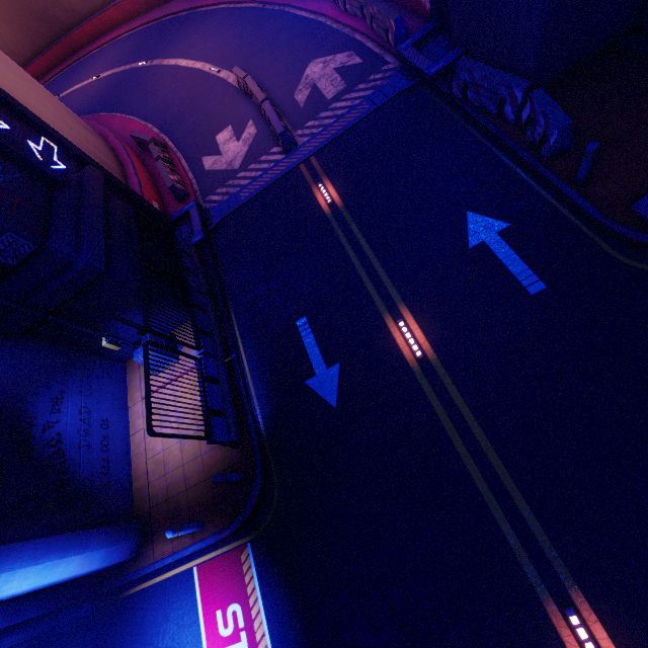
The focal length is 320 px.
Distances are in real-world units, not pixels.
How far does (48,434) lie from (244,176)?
11242 mm

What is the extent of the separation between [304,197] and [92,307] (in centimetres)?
769

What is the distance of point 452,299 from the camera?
8.22 metres

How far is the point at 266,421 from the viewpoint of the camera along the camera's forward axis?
915 cm

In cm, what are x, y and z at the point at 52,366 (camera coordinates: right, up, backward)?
(-822, -127, -980)

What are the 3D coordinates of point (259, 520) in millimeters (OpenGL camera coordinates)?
(-1634, -5005, -8234)

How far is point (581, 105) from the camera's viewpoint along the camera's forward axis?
27.6 feet

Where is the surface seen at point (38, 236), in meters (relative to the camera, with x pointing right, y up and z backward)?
(-7.13, 2.19, -8.10)

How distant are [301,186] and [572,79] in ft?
27.5

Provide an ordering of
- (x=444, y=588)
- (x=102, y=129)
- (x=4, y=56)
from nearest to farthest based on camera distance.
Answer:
1. (x=444, y=588)
2. (x=4, y=56)
3. (x=102, y=129)

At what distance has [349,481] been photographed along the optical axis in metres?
7.68

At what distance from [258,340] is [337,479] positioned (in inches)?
186

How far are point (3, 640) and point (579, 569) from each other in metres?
12.6

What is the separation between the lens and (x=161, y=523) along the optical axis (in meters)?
9.16

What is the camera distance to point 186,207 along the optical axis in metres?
13.9

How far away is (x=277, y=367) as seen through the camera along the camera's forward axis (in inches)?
380

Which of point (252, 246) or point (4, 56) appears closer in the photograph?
point (252, 246)

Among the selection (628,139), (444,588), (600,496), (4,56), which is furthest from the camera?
(4,56)

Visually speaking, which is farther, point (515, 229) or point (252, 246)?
point (252, 246)

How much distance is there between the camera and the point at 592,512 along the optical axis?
5.81m

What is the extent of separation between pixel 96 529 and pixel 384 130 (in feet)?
48.3

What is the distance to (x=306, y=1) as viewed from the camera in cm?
1661

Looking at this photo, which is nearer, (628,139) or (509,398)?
(509,398)
